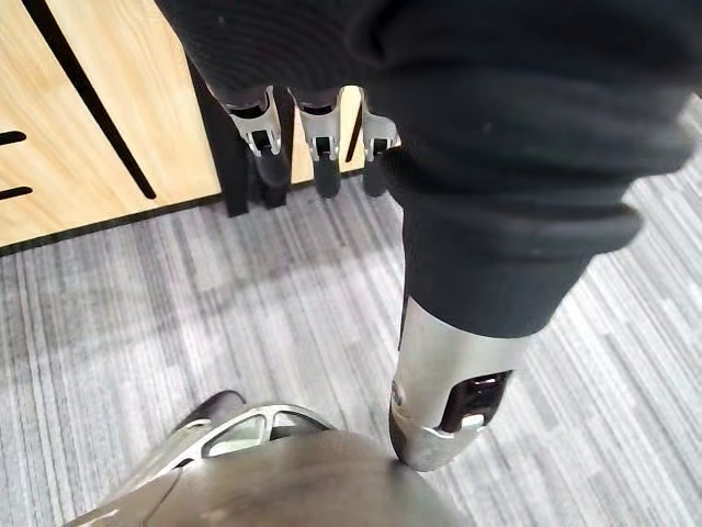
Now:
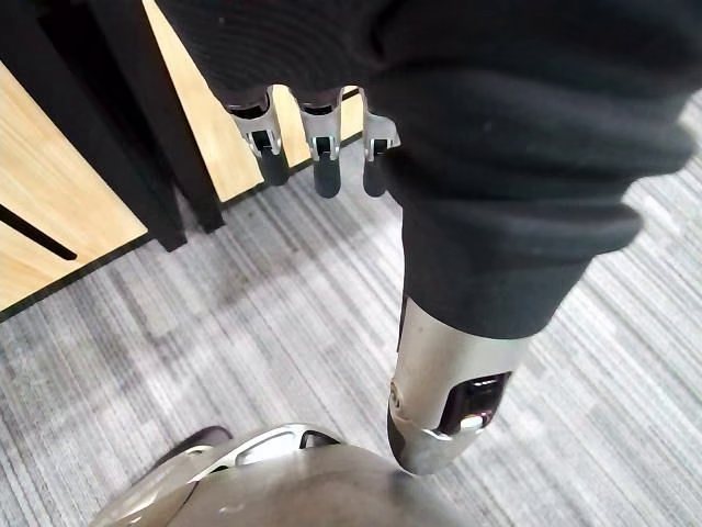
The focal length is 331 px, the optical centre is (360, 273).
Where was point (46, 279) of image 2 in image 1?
[123, 210]
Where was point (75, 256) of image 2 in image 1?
[154, 196]
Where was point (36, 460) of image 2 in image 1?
[63, 374]
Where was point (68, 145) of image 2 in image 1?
[192, 97]
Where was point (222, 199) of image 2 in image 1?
[292, 180]
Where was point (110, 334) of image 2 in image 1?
[160, 276]
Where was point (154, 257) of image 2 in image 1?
[215, 218]
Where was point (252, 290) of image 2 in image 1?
[296, 271]
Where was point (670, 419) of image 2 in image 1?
[667, 505]
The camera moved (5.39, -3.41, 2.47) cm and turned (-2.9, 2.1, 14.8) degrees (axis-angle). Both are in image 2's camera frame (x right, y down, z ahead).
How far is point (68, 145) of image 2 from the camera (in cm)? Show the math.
Same point in image 1: (192, 97)
Lens distortion: small
With the camera's turn undone = (192, 97) rotated by (2.9, -2.1, -14.8) degrees = (128, 124)
Disparity in x = 128 - 68 = 60 px
Pixels from centre = 128 - 360 = -232 px
Depth = (focal length · move right - pixels from centre · move ahead) / disparity = (331 · 5.39 - (-232) · 2.47) / 60 = (1784.09 - (-573.04)) / 60 = 2357.13 / 60 = 39.3 cm
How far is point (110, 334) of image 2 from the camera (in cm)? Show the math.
Same point in image 1: (160, 276)
Lens distortion: small
With the camera's turn undone = (160, 276) rotated by (2.9, -2.1, -14.8) degrees = (149, 313)
Disparity in x = 149 - 110 = 39 px
Pixels from centre = 149 - 360 = -211 px
Depth = (focal length · move right - pixels from centre · move ahead) / disparity = (331 · 5.39 - (-211) · 2.47) / 39 = (1784.09 - (-521.17)) / 39 = 2305.26 / 39 = 59.1 cm
